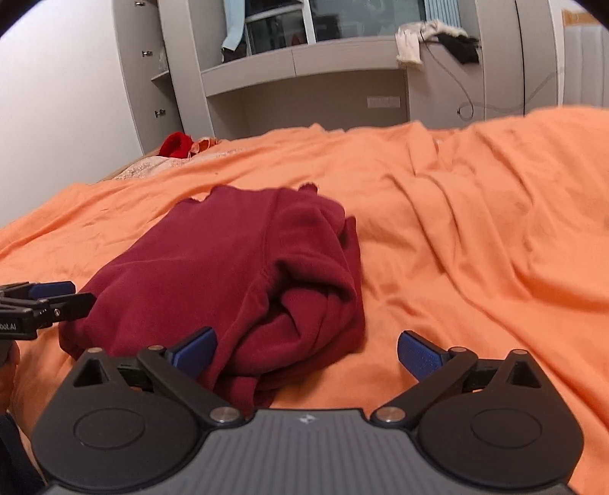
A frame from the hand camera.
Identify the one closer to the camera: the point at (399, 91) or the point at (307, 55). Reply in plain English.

Comparing the point at (399, 91) with the point at (307, 55), the nearer to the camera is the point at (307, 55).

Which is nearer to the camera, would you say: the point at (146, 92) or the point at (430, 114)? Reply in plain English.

Of the point at (430, 114) and the point at (146, 92), the one nearer the lens is the point at (430, 114).

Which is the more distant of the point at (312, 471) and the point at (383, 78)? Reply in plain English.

Depth comparison of the point at (312, 471) and the point at (383, 78): the farther is the point at (383, 78).

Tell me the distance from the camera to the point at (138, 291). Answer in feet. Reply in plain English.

Along the camera's viewing axis, the point at (138, 291) is 0.6 ft out.

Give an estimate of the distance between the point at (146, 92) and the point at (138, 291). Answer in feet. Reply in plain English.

The distance separating the point at (146, 92) and the point at (138, 291) is roughly 7.7 ft.

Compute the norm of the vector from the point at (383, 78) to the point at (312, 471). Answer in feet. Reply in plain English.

The direct distance between the point at (383, 78) and the point at (312, 471) works out to 7.5 ft.

